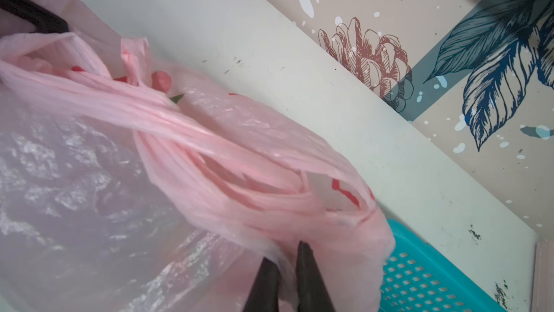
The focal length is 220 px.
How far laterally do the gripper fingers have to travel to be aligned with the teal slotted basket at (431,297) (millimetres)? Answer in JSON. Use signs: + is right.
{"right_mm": 160}
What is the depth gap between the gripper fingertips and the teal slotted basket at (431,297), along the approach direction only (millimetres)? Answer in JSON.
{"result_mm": 77}
